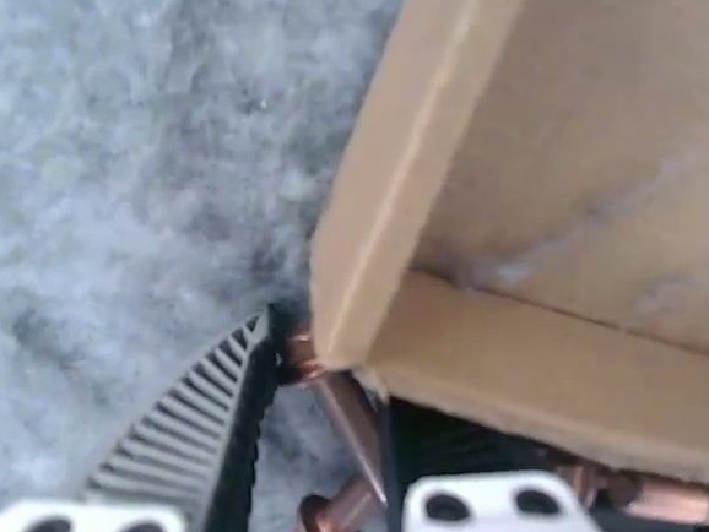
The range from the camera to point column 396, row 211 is 6.4 centimetres.
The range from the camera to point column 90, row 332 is 11.6 centimetres.
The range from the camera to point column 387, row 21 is 8.9 centimetres.
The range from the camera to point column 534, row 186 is 10.0 centimetres.
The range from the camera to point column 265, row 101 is 9.5 centimetres.
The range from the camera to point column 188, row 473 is 8.1 centimetres.
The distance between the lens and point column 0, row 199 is 10.3 centimetres.
